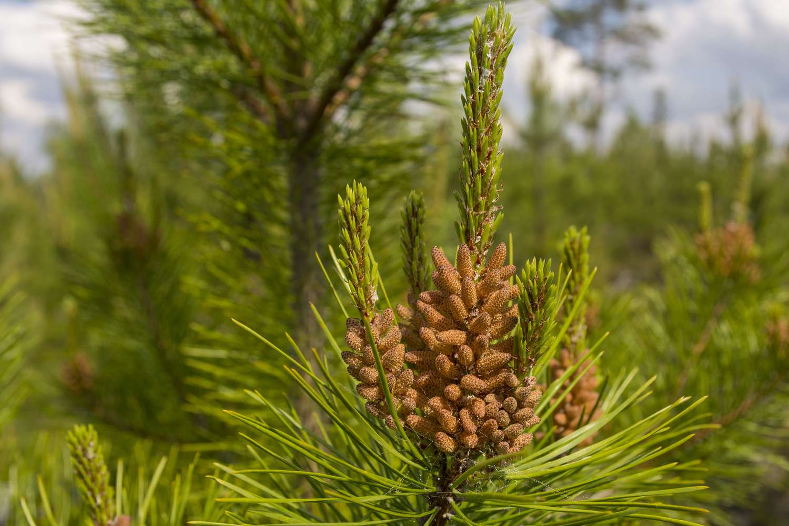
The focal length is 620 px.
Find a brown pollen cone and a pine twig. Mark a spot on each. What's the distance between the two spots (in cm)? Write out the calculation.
Brown pollen cone: pixel (468, 358), depth ≈ 21.6 cm
Pine twig: pixel (414, 243), depth ≈ 22.6 cm
Difference in the image plane ≈ 4.4 cm
Depth difference = 22.6 - 21.6 = 1.0 cm
Total distance = √(difference in the image plane² + depth difference²) = √(4.4² + 1.0²) = 4.5 cm
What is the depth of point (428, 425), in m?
0.217
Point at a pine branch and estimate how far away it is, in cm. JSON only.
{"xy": [357, 249], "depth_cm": 20.1}
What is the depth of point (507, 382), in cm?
21.3
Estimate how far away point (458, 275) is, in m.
0.221
